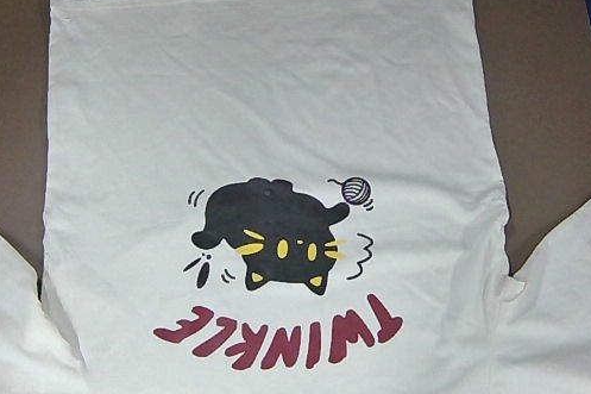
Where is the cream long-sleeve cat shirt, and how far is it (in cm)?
(285, 338), 81.1 cm
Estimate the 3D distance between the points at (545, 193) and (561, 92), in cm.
13.6
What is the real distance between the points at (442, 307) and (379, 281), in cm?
6.8
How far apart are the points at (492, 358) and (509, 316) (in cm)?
4.6
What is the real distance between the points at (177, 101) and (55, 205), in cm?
17.5
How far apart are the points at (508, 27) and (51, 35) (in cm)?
53.5
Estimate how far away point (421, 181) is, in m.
0.89
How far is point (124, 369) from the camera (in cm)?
78.3
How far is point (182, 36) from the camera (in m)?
0.96
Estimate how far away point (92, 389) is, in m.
0.77
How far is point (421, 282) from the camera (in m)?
0.84
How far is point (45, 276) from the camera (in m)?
0.82
